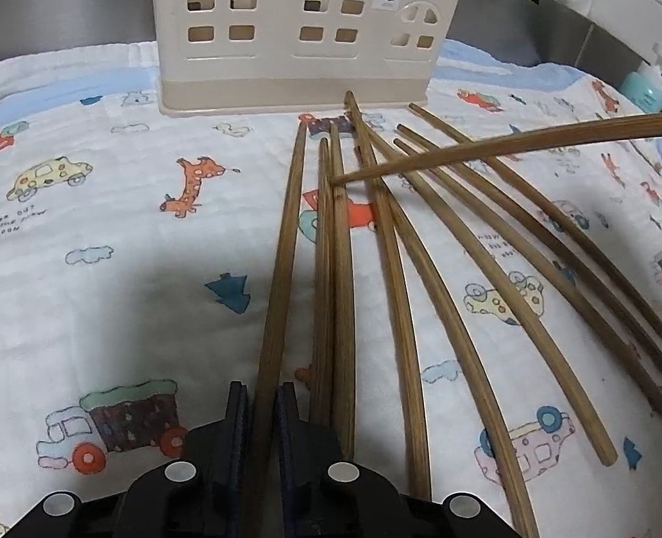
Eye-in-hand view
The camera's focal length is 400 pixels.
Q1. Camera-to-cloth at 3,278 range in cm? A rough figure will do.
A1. 13 centimetres

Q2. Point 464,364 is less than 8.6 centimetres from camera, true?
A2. No

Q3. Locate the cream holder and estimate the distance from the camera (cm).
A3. 298,15, 19 centimetres

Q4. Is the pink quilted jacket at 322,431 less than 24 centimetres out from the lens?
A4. Not visible

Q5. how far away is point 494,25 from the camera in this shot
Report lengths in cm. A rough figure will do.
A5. 39 centimetres

